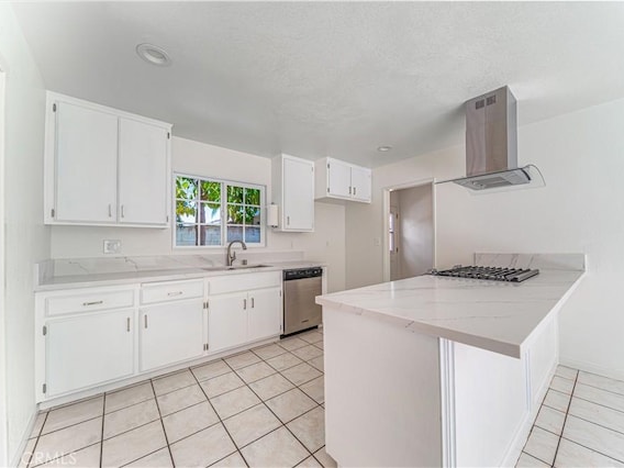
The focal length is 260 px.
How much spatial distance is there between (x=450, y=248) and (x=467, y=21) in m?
2.36

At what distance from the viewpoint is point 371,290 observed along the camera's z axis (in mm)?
1488

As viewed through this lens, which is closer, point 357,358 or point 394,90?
point 357,358

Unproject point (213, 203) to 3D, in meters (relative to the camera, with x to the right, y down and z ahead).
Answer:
(-1.18, -0.37, 3.26)

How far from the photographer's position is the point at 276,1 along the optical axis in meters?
1.25

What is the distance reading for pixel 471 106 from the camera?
2059mm

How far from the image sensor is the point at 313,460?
1.39m

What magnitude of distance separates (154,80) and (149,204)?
3.51 feet

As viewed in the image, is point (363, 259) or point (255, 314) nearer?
point (255, 314)

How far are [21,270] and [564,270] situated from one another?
156 inches

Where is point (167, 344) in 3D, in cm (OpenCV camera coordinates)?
(-125, 96, 235)

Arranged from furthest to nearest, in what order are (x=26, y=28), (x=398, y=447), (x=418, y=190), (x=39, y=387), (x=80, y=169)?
1. (x=418, y=190)
2. (x=80, y=169)
3. (x=39, y=387)
4. (x=26, y=28)
5. (x=398, y=447)

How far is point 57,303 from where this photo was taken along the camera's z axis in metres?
1.92

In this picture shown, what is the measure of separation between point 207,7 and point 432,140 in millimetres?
2490

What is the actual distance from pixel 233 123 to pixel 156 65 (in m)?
0.87

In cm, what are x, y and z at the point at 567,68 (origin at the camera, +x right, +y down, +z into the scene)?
(174, -112, 167)

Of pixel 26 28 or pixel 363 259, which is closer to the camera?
pixel 26 28

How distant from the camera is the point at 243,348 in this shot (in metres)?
2.86

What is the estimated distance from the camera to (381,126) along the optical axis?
2619 millimetres

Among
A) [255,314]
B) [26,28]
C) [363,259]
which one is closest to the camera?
[26,28]

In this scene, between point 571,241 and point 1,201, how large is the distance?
3971 mm

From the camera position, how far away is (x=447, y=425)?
895 mm

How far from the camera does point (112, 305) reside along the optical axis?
2.11 meters
